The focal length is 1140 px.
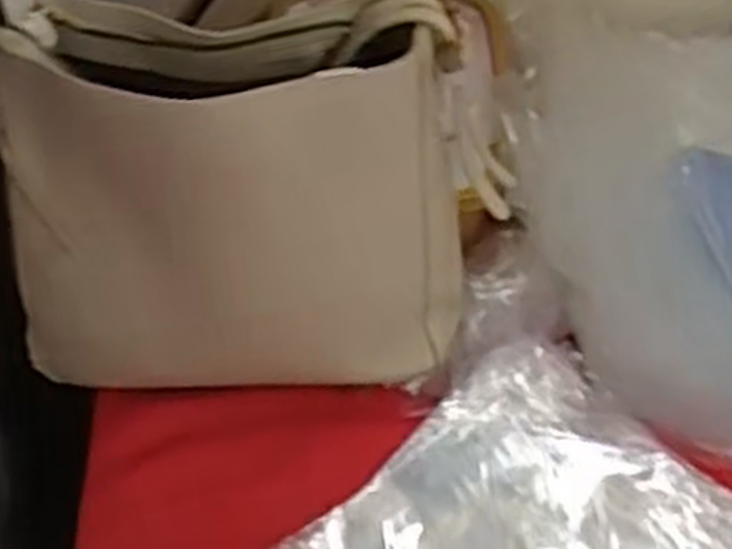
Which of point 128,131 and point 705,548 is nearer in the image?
point 128,131

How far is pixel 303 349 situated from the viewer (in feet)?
2.26

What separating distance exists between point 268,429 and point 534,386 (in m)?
0.16

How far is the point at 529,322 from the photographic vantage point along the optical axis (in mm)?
687

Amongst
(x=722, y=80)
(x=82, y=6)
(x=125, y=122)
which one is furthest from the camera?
(x=722, y=80)

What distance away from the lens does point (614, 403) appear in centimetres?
68.3

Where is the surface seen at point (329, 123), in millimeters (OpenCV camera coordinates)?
(-19, -76, 567)

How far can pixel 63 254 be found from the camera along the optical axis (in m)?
0.63

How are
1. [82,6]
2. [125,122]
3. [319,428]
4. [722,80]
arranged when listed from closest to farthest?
1. [125,122]
2. [82,6]
3. [319,428]
4. [722,80]

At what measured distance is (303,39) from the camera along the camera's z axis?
60.9cm

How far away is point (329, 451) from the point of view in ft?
2.23

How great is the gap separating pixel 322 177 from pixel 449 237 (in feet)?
0.30

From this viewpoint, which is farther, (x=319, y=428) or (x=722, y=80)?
(x=722, y=80)

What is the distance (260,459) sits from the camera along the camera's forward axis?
26.72 inches

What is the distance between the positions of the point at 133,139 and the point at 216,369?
186 mm

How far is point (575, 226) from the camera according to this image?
2.294ft

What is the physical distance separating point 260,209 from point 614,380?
23.2 cm

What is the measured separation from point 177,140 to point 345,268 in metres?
0.14

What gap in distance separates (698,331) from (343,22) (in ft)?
0.92

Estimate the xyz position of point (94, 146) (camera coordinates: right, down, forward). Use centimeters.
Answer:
(-13.9, -6.5, 56.8)

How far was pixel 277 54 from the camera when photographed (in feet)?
2.01

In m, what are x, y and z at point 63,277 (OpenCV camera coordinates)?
(-0.175, 0.002, 0.643)

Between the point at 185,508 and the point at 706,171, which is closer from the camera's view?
the point at 185,508
